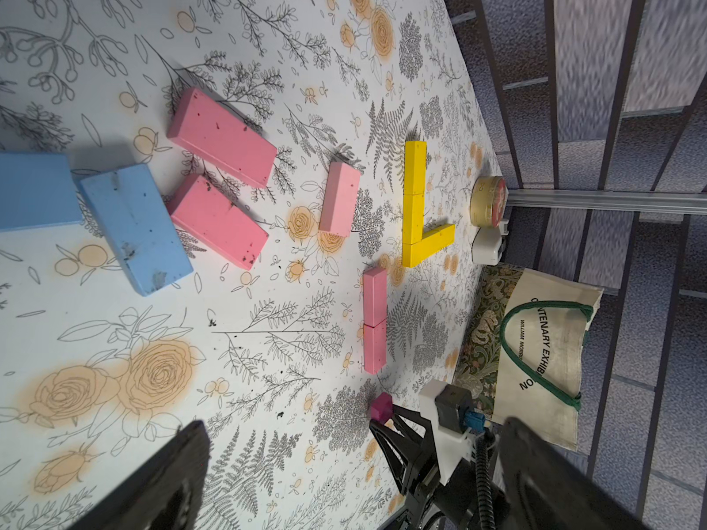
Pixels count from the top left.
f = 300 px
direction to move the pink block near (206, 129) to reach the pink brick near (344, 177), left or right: right
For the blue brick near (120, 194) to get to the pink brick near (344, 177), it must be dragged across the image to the right.
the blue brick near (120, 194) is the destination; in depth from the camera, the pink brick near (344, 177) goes closer
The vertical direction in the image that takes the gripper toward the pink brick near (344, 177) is up.
